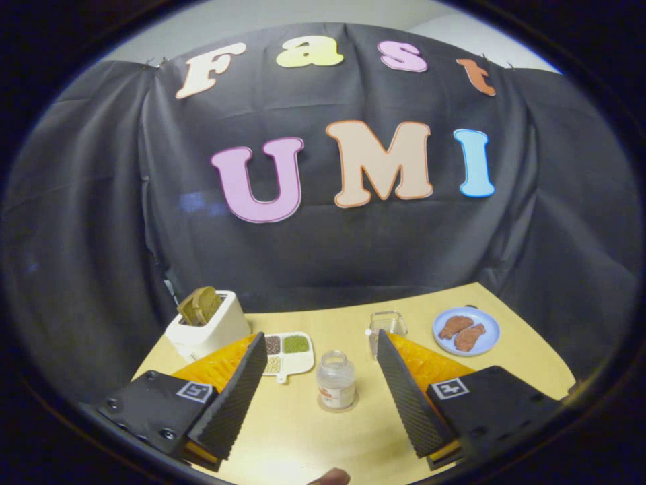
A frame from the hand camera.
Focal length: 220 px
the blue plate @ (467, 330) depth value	44.1 centimeters
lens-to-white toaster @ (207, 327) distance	35.8 centimeters
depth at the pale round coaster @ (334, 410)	30.2 centimeters
